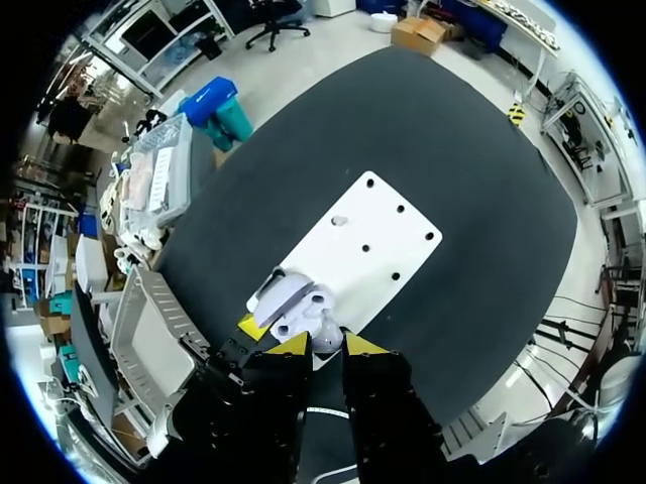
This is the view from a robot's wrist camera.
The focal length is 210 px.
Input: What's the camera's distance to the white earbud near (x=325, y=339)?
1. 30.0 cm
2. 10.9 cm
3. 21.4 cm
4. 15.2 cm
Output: 2
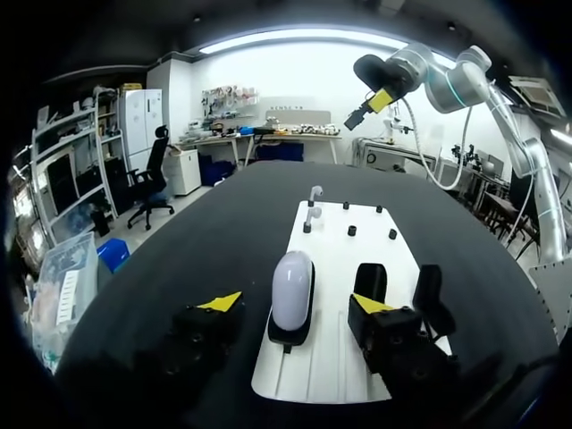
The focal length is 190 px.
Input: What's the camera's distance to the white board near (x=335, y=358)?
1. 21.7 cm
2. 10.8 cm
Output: 2
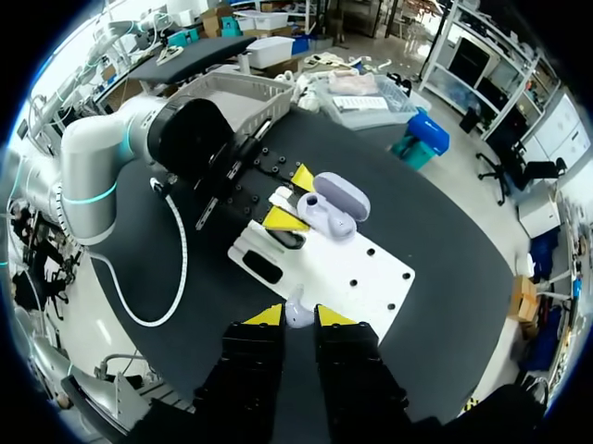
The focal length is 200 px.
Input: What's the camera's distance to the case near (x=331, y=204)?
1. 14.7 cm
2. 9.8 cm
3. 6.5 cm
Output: 1
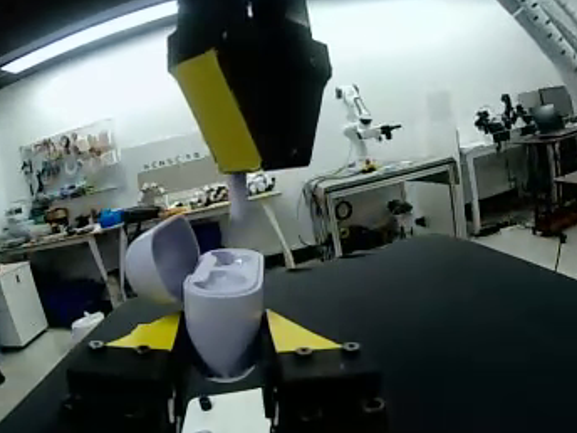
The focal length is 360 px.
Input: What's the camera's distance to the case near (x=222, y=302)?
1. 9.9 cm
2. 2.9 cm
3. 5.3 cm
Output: 1
